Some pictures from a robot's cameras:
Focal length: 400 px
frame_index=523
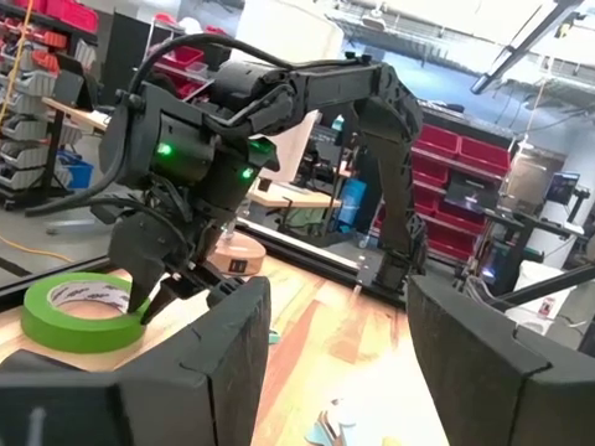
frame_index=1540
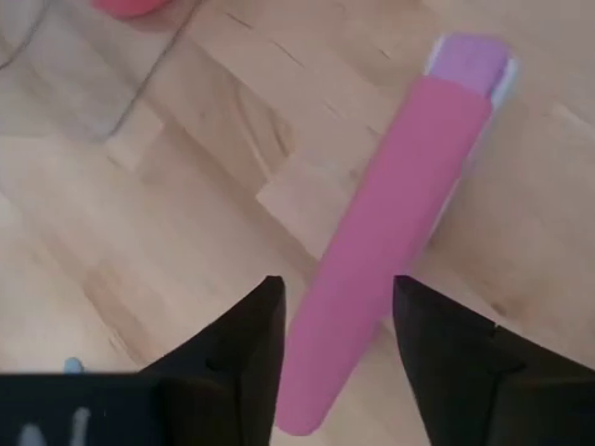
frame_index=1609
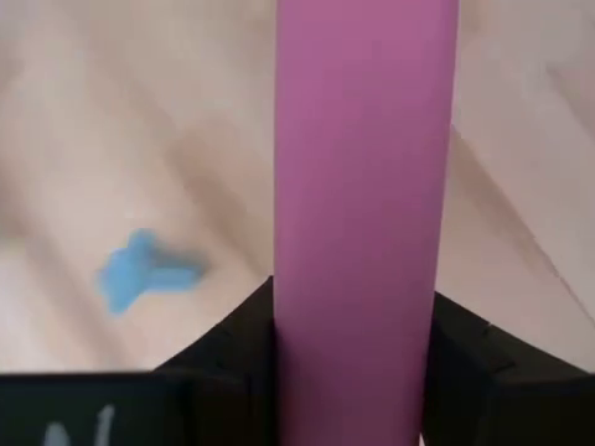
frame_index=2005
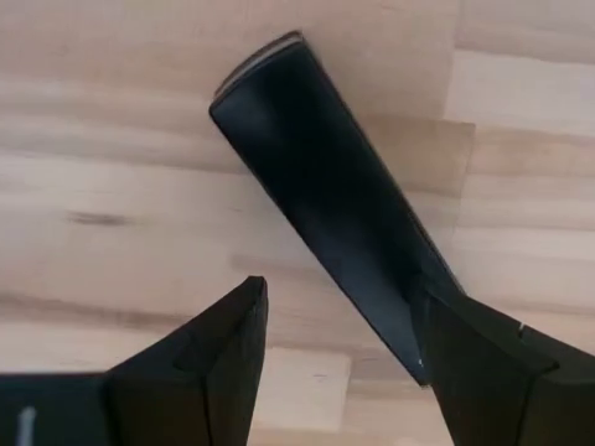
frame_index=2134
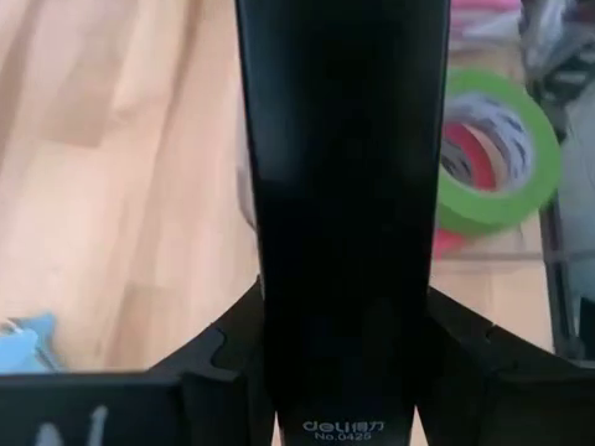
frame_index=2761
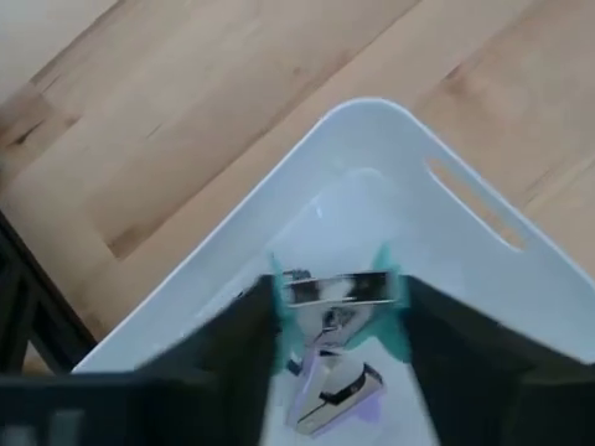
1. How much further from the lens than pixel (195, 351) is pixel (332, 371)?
0.15 m
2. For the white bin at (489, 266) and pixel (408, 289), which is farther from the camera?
The white bin at (489, 266)
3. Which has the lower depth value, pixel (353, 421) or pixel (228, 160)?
Pixel (353, 421)
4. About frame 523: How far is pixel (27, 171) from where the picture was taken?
2.94 m
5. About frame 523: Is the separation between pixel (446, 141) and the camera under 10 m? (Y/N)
Y
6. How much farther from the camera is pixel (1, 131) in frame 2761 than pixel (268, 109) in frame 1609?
0.05 m
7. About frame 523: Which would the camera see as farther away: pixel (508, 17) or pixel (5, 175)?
Pixel (508, 17)
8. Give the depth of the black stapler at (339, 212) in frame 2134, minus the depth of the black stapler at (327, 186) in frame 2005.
-0.04 m
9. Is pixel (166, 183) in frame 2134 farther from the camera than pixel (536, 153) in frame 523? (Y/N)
N
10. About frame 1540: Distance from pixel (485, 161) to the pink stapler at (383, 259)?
0.09 m
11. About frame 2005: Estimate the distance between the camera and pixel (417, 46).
0.13 m
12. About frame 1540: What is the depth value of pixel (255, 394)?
0.07 m
